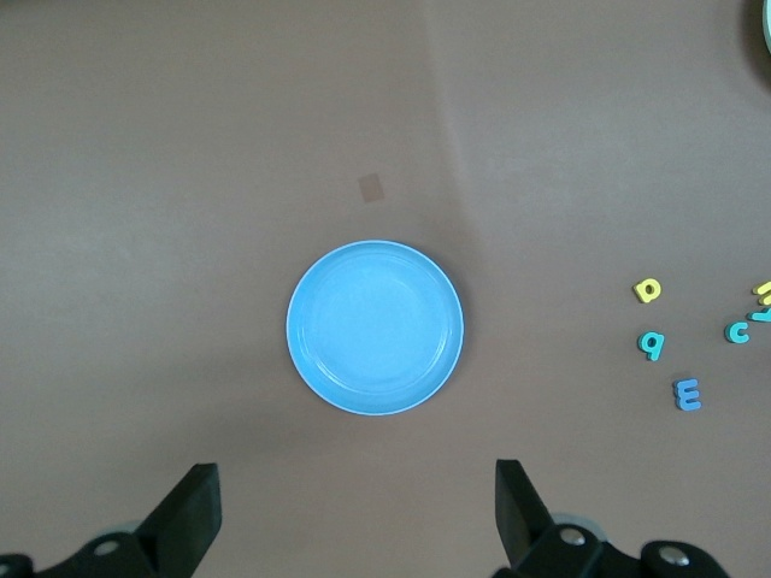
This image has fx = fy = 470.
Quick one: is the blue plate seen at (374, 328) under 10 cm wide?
no
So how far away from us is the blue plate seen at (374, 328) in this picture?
21.3 in
